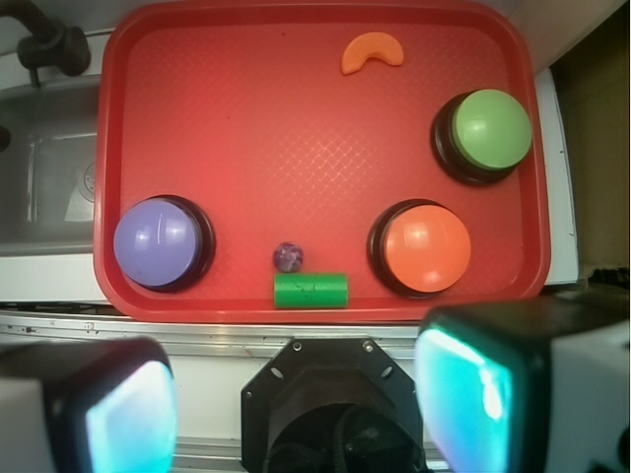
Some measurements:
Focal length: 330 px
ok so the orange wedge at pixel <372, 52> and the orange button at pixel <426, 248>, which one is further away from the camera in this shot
The orange wedge.
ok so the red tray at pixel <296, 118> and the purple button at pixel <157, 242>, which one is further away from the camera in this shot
The red tray.
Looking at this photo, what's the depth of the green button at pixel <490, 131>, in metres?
0.268 metres.
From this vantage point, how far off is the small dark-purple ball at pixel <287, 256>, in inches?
10.7 inches.
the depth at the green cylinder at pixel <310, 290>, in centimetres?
26.3 centimetres.
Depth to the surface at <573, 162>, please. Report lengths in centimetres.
31.6 centimetres.
